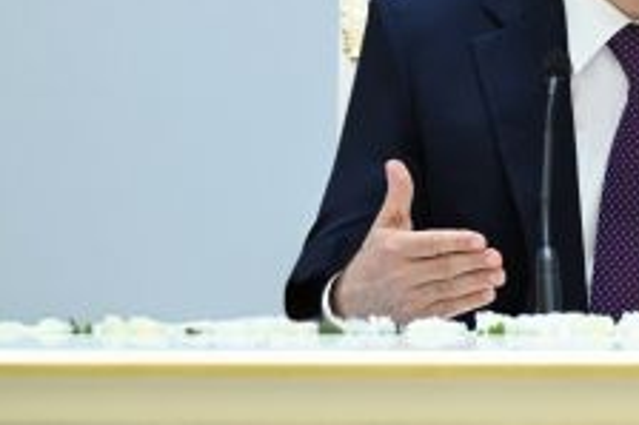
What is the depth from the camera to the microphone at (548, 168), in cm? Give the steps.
Opposite edges: (555, 54), (546, 313)
Physical size parallel to the image plane ≈ 20.2 cm
Size in the image = √((555 - 546)² + (313 - 54)²) = 259 px
Focal length ≈ 7250 px
Depth = focal length · physical size / size in the image = 7250 · 20.2 / 259 = 565.4 cm
